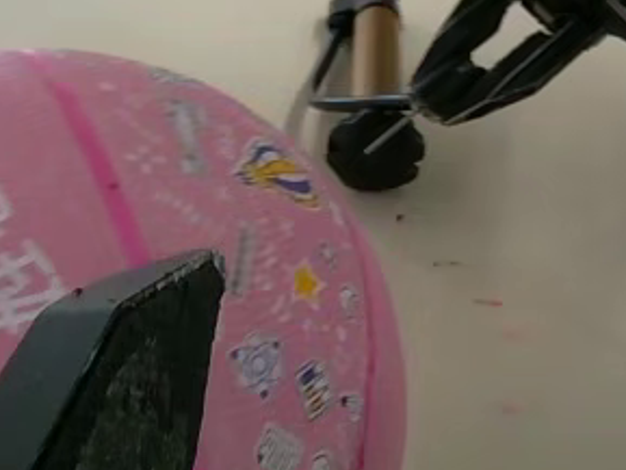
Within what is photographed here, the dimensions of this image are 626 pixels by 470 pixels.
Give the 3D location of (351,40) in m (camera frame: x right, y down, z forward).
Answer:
(0.023, -0.111, 0.481)

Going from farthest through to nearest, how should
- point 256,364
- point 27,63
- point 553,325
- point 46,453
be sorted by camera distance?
point 553,325 > point 27,63 > point 256,364 > point 46,453

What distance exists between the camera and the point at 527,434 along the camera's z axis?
0.292m

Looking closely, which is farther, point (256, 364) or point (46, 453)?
point (256, 364)

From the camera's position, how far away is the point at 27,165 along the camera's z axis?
16.6cm

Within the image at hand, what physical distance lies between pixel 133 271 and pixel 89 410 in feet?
0.086

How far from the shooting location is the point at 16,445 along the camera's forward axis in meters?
0.065

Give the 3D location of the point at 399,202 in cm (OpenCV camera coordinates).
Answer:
(4.0, -1.5, 38.8)

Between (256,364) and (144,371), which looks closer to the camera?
(144,371)

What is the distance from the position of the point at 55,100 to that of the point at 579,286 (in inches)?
9.13

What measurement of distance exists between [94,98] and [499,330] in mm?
198

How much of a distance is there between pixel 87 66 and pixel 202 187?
42 millimetres

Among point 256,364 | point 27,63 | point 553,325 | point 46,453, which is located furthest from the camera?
point 553,325

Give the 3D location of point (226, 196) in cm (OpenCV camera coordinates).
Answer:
(-1.7, -0.8, 17.3)

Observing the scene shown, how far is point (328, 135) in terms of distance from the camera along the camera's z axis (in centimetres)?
39.5

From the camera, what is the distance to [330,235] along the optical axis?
17.9 centimetres

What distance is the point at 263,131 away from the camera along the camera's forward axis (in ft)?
0.623

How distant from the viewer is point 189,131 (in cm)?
18.1

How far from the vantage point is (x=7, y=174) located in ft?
0.536

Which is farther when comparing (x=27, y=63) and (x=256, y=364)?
(x=27, y=63)

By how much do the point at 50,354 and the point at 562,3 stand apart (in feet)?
0.976

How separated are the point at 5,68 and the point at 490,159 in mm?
265

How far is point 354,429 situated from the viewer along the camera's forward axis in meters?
0.164
